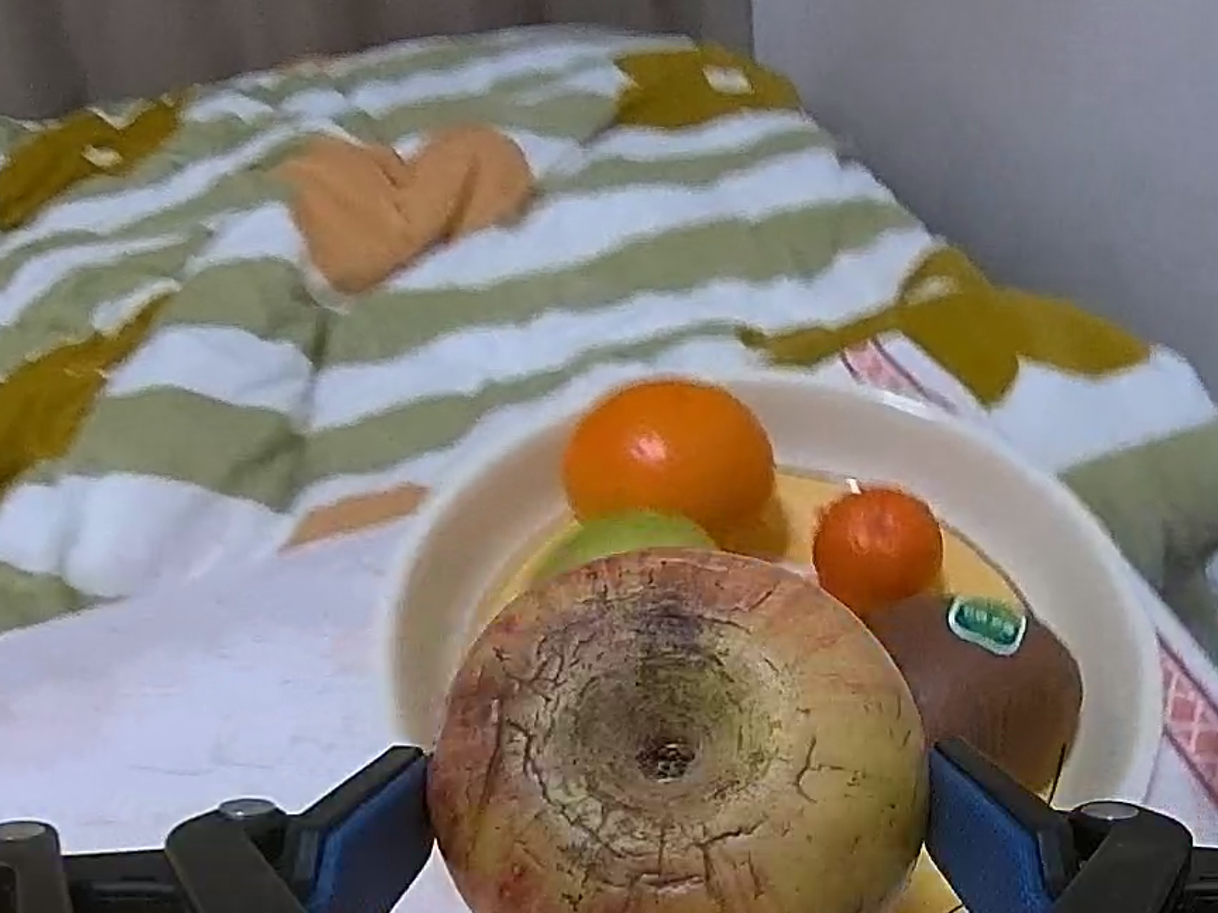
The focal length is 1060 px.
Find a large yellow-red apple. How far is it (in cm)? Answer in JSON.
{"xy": [677, 765], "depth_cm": 12.7}
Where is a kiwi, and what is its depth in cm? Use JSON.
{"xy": [990, 677], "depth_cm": 23.4}
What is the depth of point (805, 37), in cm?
116.0
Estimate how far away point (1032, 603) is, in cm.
29.5
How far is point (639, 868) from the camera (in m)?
0.121
